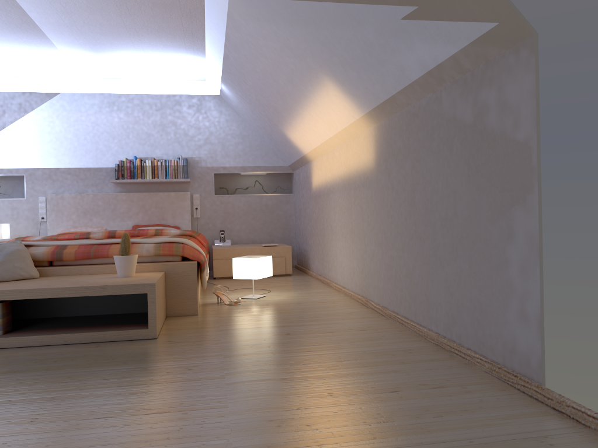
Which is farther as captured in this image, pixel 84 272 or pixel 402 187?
pixel 84 272

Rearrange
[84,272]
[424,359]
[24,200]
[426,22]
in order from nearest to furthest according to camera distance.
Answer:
[426,22]
[424,359]
[84,272]
[24,200]

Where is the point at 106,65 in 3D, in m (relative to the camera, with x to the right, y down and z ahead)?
(-2.12, -1.75, 5.71)

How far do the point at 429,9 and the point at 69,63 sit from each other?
476 centimetres

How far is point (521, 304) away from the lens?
1868mm

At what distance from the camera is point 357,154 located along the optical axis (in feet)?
12.6

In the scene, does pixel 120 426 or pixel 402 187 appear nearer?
pixel 120 426

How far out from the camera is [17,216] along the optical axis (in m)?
6.10

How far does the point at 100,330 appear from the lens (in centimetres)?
281

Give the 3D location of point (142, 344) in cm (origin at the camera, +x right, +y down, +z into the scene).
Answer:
(-81, 63, 270)

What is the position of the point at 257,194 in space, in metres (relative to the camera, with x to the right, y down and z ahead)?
(-0.52, -0.37, 6.58)

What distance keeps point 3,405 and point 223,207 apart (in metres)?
4.75

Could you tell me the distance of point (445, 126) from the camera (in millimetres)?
2419

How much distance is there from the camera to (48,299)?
3236mm

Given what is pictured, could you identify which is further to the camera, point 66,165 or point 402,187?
point 66,165

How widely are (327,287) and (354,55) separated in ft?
7.81

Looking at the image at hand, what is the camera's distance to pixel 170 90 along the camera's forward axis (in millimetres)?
6389

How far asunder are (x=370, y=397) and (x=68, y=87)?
5.75 meters

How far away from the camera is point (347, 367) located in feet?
7.18

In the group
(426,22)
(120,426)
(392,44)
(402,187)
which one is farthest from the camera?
(402,187)

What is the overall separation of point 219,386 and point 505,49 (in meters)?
1.66

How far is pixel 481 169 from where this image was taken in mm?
2112

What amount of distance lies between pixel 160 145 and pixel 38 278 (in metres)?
3.42
